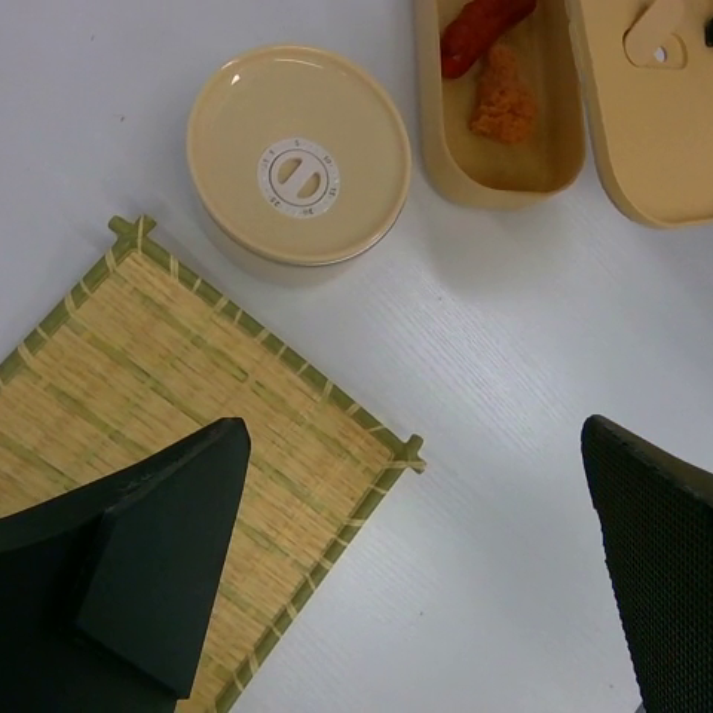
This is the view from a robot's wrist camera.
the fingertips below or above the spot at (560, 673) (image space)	above
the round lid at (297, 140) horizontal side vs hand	left
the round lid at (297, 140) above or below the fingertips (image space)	above
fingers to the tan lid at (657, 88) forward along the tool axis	9 in
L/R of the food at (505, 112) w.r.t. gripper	right
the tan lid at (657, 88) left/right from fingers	5 in to the right
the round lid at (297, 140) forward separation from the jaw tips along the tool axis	8 in
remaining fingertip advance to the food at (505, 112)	11 in
